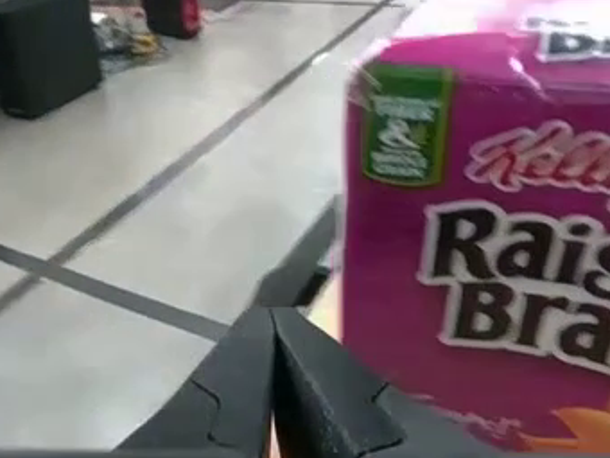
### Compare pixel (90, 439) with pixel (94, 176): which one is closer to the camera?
pixel (90, 439)

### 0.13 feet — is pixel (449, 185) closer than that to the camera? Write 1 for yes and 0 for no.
0

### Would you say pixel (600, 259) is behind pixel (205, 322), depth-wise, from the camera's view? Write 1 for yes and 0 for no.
0

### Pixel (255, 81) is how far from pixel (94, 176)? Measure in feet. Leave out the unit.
3.9

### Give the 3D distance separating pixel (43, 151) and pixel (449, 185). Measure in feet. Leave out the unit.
8.8

